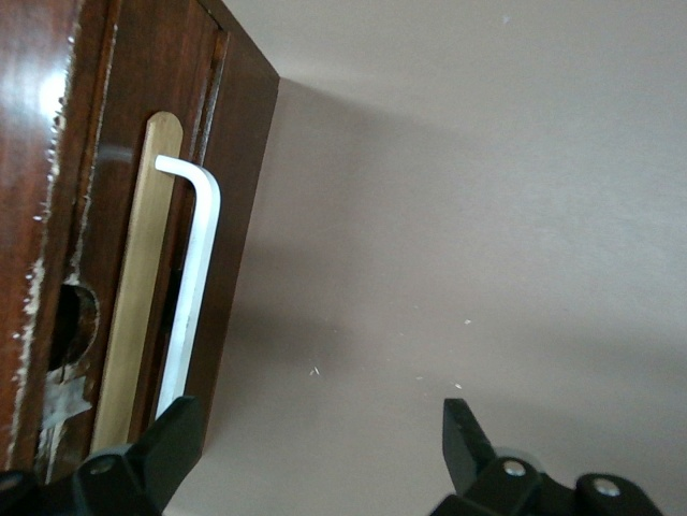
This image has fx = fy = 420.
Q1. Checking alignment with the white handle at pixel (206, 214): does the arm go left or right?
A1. left

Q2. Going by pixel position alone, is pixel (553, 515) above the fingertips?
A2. No.

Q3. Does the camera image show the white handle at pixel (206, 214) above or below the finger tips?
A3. In the camera image, the white handle at pixel (206, 214) is above the finger tips.

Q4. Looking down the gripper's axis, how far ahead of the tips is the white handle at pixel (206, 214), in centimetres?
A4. That'd be 4.6 cm.

